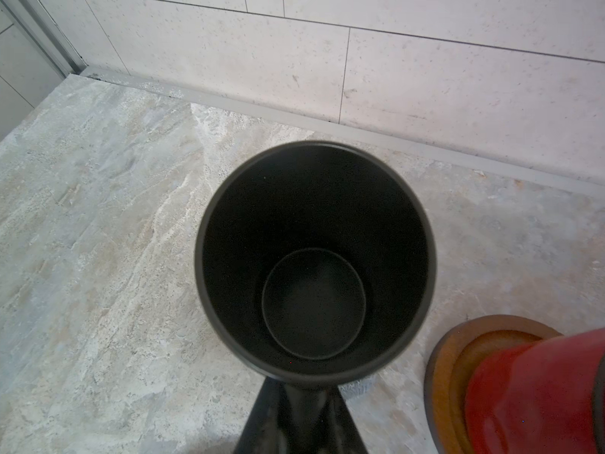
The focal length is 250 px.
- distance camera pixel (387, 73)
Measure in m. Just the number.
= 0.244
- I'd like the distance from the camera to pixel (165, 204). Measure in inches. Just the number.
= 9.4
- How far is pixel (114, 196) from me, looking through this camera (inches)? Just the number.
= 9.7
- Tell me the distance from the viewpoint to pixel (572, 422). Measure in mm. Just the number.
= 85
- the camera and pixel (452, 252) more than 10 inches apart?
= Nope.
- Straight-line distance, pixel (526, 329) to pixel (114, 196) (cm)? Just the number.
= 35.2
